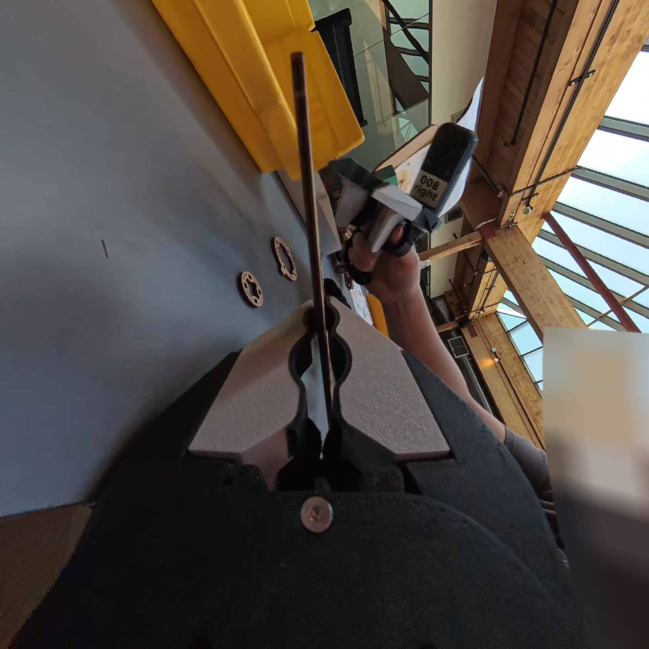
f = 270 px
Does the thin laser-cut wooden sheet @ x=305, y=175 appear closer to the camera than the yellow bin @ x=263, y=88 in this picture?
Yes.
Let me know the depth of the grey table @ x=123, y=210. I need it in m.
0.095 meters.
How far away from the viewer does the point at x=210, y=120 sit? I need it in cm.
19.3 centimeters.
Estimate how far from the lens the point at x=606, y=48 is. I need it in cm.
271.0 centimeters.
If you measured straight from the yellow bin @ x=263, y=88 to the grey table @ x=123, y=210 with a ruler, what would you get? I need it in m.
0.165 meters.
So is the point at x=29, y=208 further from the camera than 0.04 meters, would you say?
Yes.
